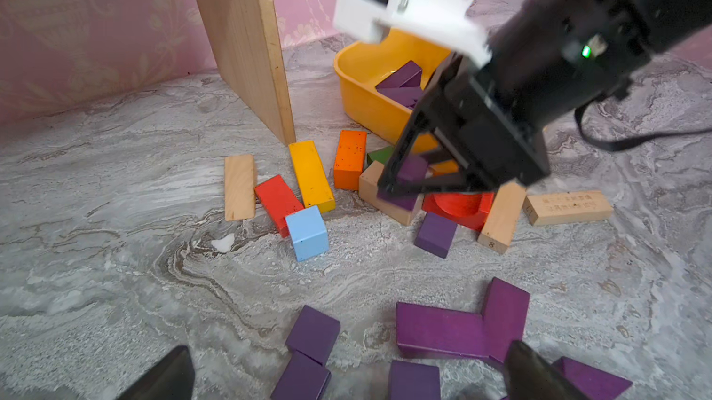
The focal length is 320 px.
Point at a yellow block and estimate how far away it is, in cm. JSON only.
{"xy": [317, 195], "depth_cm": 31.4}
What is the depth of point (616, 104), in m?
0.43
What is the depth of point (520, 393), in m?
0.09
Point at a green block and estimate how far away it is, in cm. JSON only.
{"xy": [374, 156], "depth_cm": 35.0}
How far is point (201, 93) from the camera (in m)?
0.46
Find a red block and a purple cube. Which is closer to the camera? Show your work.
Red block: pixel (273, 191), depth ≈ 31.8 cm
Purple cube: pixel (415, 381), depth ≈ 19.8 cm
Compare the depths: 19.8 < 31.8
Answer: purple cube
